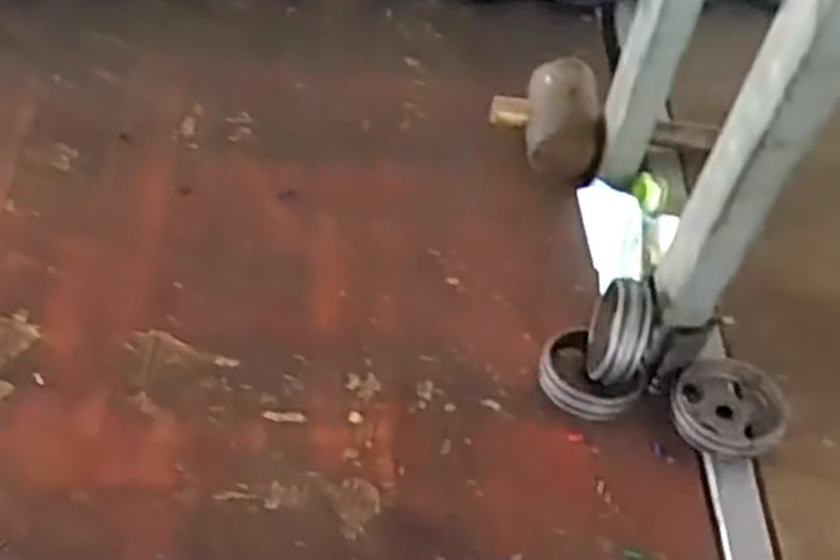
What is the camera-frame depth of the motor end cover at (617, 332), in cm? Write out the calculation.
Edge pixels: (626, 277), (613, 386)
Real size across the line of sight ≈ 9.3 cm
Size in pixels = sqrt((626 - 613)^2 + (386 - 277)^2) = 110 px
Focal length ≈ 890 px
Distance = focal length * real size / size in pixels = 890 * 9.3 / 110 = 75.2 cm
